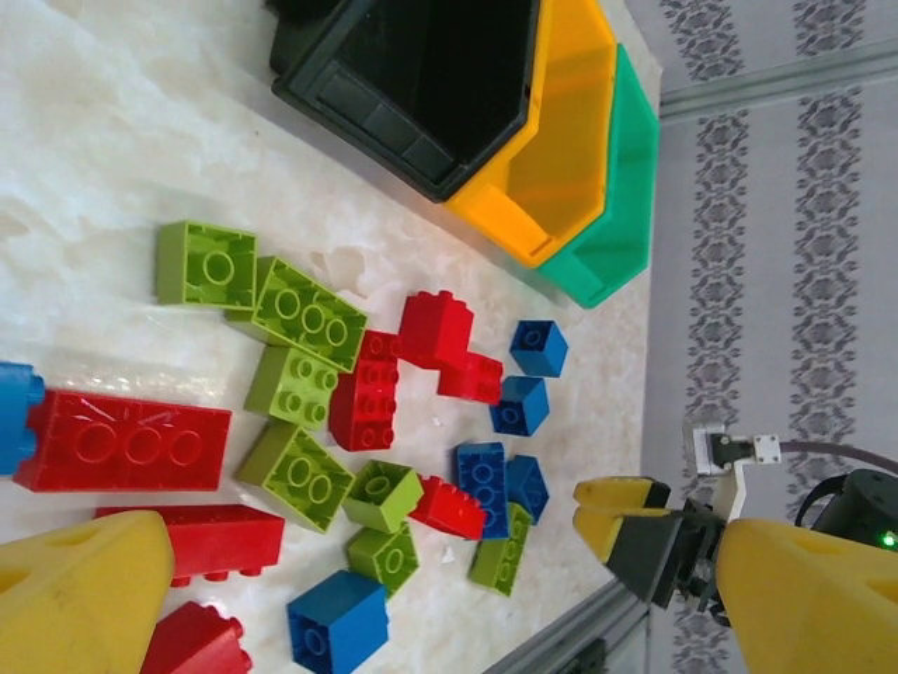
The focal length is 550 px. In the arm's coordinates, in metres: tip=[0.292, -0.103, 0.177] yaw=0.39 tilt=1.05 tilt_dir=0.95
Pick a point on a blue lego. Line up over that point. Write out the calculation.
Blue lego: at (23, 392)
Going straight down, the gripper lands at: (71, 453)
Offset right in the image ≈ -0.018 m
Offset up in the image ≈ 0.020 m
Image right, in the arm's axes = (cos(yaw), sin(yaw)) = (cos(0.39), sin(0.39)) = (0.925, 0.380)
Image up, in the arm's axes = (-sin(yaw), cos(yaw)) = (-0.380, 0.925)
Move = offset right × image right + offset up × image up = -0.018 × (0.925, 0.380) + 0.020 × (-0.380, 0.925) = (-0.024, 0.012) m
New position = tip + move = (0.292, -0.103) + (-0.024, 0.012) = (0.268, -0.091) m
Length of the move = √((-0.024)² + 0.012²) = 0.027 m
Already lined up (within 0.02 m)? 0.027 ≥ 0.02, so no
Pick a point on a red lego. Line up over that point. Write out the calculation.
Red lego: at (101, 443)
Going straight down, the gripper lands at: (71, 453)
Offset right in the image ≈ 0.008 m
Offset up in the image ≈ 0.002 m
Image right, in the arm's axes = (cos(yaw), sin(yaw)) = (cos(0.39), sin(0.39)) = (0.925, 0.380)
Image up, in the arm's axes = (-sin(yaw), cos(yaw)) = (-0.380, 0.925)
Move = offset right × image right + offset up × image up = 0.008 × (0.925, 0.380) + 0.002 × (-0.380, 0.925) = (0.007, 0.005) m
New position = tip + move = (0.292, -0.103) + (0.007, 0.005) = (0.299, -0.098) m
Length of the move = √(0.007² + 0.005²) = 0.009 m
Already lined up (within 0.02 m)? 0.009 < 0.02, so yes
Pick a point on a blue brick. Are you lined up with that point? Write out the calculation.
Blue brick: at (338, 621)
Going straight down, the gripper lands at: (71, 453)
Offset right in the image ≈ 0.111 m
Offset up in the image ≈ -0.094 m
Image right, in the arm's axes = (cos(yaw), sin(yaw)) = (cos(0.39), sin(0.39)) = (0.925, 0.380)
Image up, in the arm's axes = (-sin(yaw), cos(yaw)) = (-0.380, 0.925)
Move = offset right × image right + offset up × image up = 0.111 × (0.925, 0.380) + (-0.094) × (-0.380, 0.925) = (0.138, -0.045) m
New position = tip + move = (0.292, -0.103) + (0.138, -0.045) = (0.430, -0.148) m
Length of the move = √(0.138² + (-0.045)²) = 0.145 m
Lined up (within 0.02 m)? 0.145 ≥ 0.02, so no
